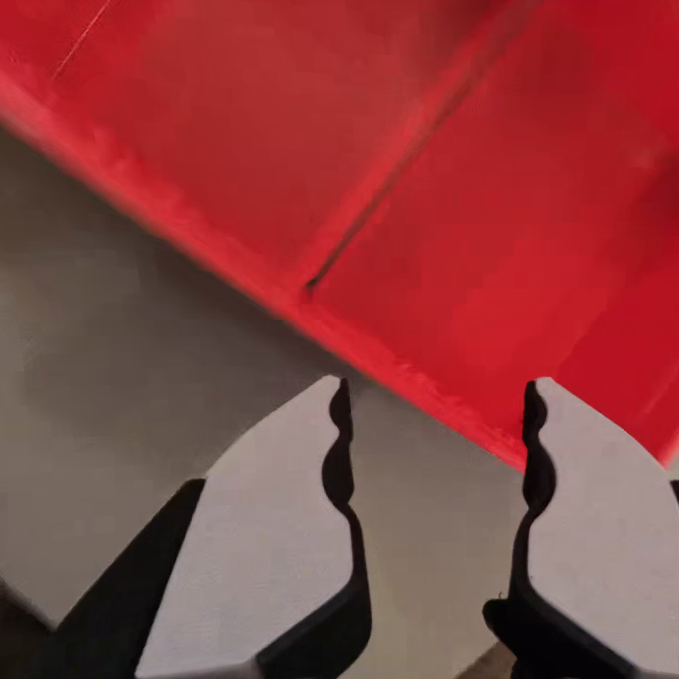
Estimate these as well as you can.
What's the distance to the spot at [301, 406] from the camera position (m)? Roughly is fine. 0.12 metres
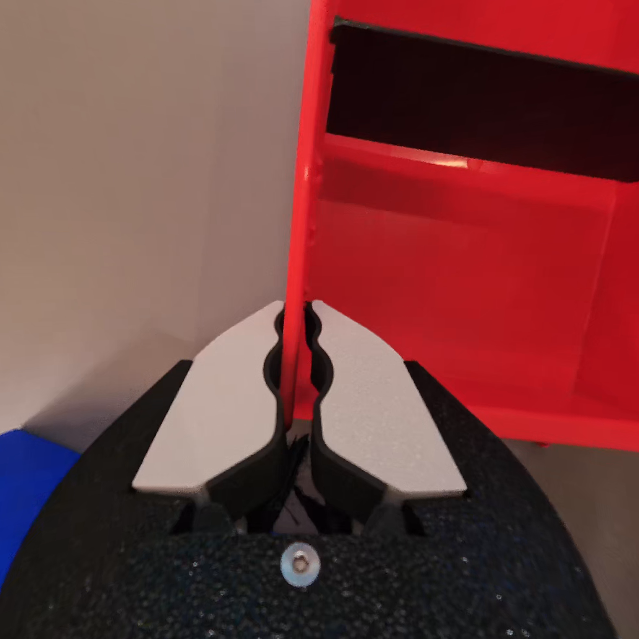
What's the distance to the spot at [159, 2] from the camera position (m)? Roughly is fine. 0.19 metres
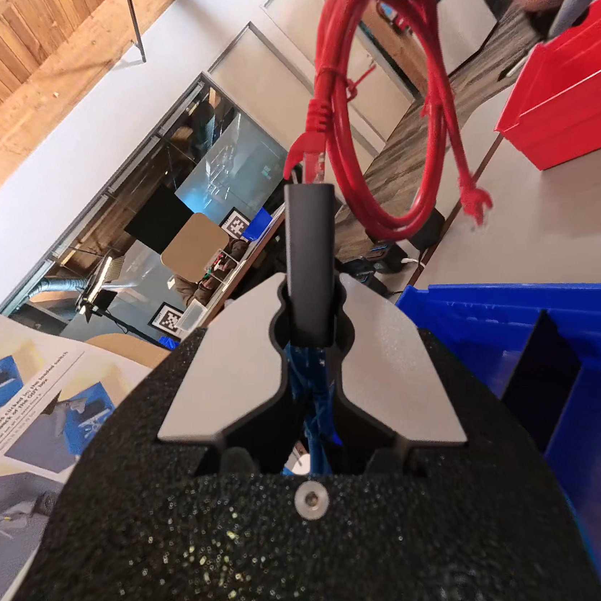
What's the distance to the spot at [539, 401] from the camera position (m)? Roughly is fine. 0.23 metres
